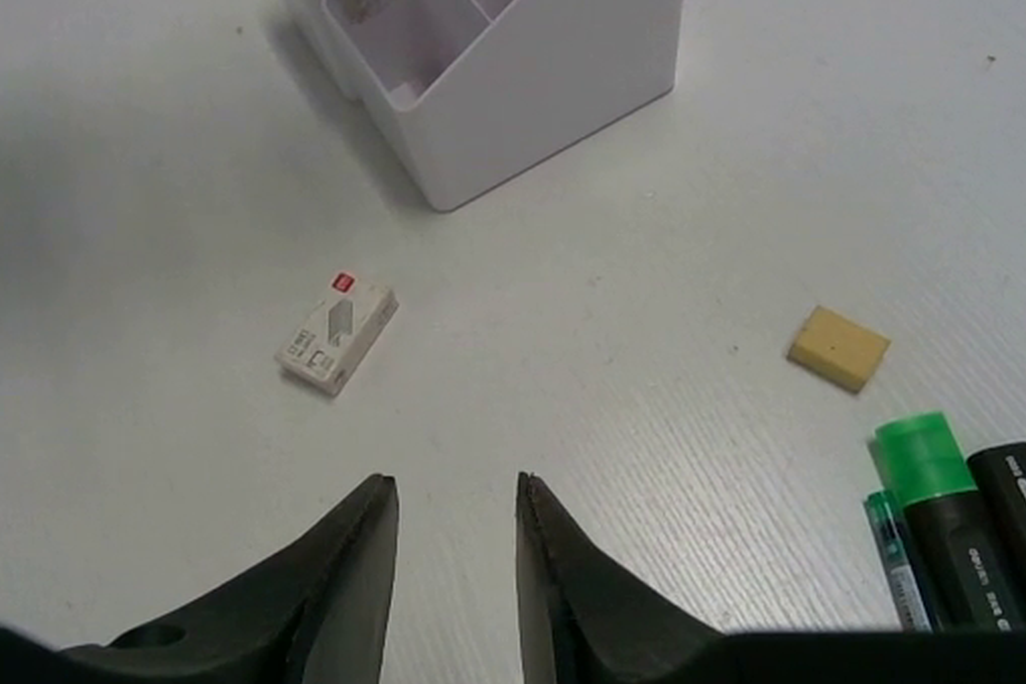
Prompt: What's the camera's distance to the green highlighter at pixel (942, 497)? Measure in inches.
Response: 11.1 inches

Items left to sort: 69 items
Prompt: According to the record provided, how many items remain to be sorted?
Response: 69 items

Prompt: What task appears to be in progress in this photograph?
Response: The gripper appears to be preparing to pick up or tidy small desk items.

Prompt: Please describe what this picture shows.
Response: Two dark gripper fingers extend over a pale surface holding a small printed white box, a tan block, several pens or markers, and part of a white compartmented container.

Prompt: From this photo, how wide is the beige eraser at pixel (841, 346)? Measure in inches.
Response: 1.3 inches

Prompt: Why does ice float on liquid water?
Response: Ice floats because it is less dense than liquid water.

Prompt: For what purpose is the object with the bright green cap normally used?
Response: Writing or marking

